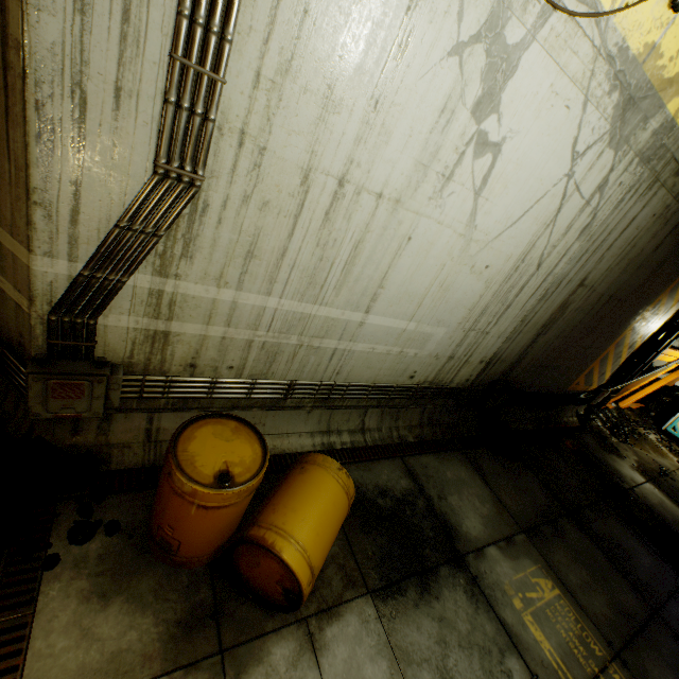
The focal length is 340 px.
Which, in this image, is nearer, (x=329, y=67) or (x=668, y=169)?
(x=329, y=67)

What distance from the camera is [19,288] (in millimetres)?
2625

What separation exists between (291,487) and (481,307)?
3520mm

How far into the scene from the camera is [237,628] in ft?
9.34

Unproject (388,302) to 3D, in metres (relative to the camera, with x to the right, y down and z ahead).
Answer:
(0.59, -0.44, 4.09)

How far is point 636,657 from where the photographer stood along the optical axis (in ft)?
13.8

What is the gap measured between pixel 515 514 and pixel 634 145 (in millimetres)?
5333

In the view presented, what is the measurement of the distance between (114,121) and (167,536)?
10.1 feet

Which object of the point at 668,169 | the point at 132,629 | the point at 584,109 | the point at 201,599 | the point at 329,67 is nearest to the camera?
the point at 329,67

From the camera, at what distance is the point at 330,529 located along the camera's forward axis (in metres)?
3.17

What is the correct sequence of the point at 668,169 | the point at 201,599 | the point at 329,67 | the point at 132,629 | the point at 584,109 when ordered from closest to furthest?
the point at 329,67
the point at 132,629
the point at 201,599
the point at 584,109
the point at 668,169

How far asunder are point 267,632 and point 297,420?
2293mm

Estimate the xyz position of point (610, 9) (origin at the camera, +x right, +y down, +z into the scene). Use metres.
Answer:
(2.35, -2.87, 2.94)

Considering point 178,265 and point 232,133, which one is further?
point 178,265

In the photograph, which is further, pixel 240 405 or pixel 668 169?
pixel 668 169

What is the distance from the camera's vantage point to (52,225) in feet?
7.69

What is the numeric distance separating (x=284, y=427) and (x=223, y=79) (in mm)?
3782

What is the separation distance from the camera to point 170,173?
2395 millimetres

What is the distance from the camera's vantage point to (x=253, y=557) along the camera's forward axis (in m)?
2.88

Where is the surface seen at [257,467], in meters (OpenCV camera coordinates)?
(-0.68, 1.05, 2.80)

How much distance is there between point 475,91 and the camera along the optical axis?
2928 mm

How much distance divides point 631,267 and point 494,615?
19.2 ft

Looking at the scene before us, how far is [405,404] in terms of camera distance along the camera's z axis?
575cm
